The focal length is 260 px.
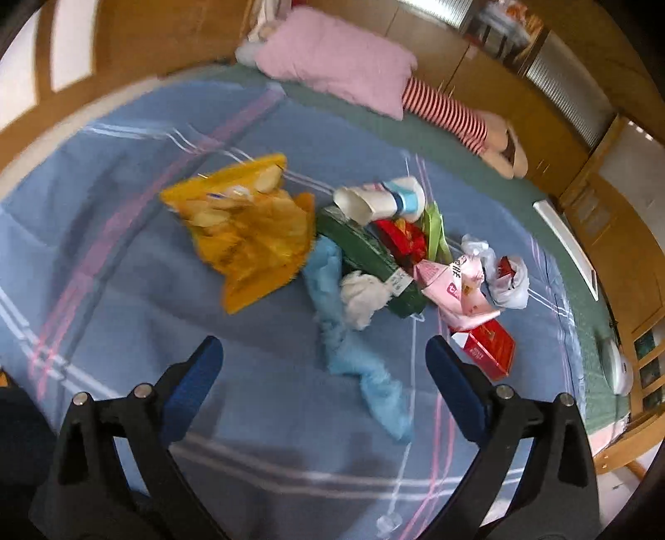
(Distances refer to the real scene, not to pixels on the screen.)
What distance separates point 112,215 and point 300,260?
20.2 centimetres

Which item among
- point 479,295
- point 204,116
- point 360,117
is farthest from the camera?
point 360,117

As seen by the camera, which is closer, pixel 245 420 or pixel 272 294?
pixel 245 420

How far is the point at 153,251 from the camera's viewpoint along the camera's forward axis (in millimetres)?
191

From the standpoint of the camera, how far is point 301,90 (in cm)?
57.8

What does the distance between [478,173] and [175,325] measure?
0.816 meters

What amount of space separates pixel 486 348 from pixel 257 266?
0.241 m

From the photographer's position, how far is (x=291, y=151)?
1.144 feet

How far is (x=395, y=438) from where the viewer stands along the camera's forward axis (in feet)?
0.529

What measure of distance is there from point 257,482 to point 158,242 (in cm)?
21.0

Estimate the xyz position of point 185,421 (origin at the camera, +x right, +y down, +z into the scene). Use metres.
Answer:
(-0.047, 0.053, 0.067)

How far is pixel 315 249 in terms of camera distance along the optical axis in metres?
0.215

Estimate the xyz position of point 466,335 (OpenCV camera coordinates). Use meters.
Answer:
(0.149, 0.069, 0.226)

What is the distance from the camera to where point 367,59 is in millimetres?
609

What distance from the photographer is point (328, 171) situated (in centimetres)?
34.4

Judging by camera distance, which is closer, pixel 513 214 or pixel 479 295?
pixel 479 295

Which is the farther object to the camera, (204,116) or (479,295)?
(204,116)

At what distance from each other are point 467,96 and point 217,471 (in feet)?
4.955

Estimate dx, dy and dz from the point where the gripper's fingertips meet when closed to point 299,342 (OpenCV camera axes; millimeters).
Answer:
(-17, 22, 60)

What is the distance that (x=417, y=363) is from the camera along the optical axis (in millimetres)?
208

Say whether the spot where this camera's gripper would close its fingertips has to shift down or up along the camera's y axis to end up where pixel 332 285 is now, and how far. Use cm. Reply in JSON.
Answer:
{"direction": "up", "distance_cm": 2.1}

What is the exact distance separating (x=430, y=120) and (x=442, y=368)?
39.09 inches

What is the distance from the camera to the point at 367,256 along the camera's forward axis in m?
0.204

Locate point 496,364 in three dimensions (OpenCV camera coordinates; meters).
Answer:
(0.187, 0.104, 0.211)

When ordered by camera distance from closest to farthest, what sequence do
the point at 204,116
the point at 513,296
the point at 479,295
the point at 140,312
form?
the point at 140,312 < the point at 479,295 < the point at 513,296 < the point at 204,116

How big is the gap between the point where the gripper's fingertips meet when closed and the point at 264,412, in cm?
7.6

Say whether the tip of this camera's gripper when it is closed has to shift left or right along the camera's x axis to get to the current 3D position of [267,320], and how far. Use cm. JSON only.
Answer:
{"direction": "left", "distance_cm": 4.2}
